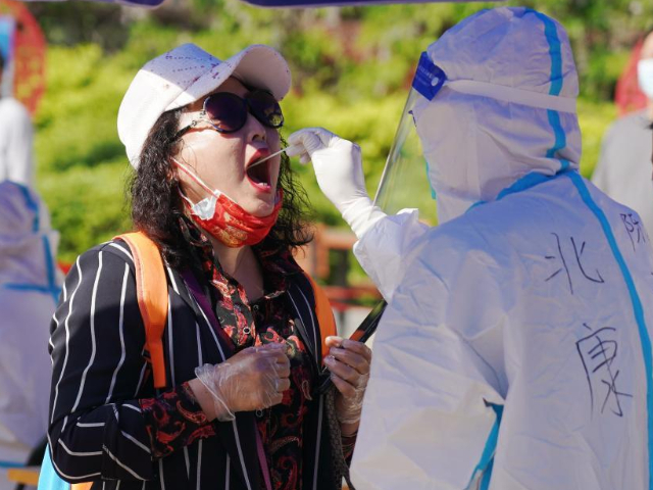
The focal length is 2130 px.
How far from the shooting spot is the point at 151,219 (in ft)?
14.5

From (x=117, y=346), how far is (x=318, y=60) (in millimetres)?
18256

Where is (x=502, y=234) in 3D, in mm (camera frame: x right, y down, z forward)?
(291, -18, 3510)

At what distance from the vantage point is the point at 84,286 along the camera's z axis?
13.5 feet

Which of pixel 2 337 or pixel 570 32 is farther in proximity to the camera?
pixel 570 32

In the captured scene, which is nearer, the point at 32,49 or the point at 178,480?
the point at 178,480

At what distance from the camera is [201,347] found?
417 centimetres

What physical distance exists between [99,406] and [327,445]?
2.54ft

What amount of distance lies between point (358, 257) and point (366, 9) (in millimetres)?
17677

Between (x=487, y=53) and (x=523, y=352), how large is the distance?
574mm

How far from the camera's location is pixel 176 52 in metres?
4.71

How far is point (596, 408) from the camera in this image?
3.50 metres

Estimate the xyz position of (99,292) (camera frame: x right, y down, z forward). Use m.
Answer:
(-0.43, 0.09, 4.07)

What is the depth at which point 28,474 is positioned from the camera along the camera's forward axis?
22.4 ft

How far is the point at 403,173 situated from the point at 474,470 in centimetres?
117

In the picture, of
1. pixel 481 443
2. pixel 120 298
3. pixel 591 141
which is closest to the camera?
pixel 481 443

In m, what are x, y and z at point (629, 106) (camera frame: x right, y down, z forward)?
(2.17, -0.99, 15.27)

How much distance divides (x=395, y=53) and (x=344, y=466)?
16879mm

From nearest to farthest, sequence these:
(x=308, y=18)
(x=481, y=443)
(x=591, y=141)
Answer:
(x=481, y=443)
(x=591, y=141)
(x=308, y=18)

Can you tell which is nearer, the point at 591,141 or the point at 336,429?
the point at 336,429

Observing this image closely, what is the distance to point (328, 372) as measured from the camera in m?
4.57

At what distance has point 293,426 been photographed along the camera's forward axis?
4426mm

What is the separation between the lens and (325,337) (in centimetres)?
470
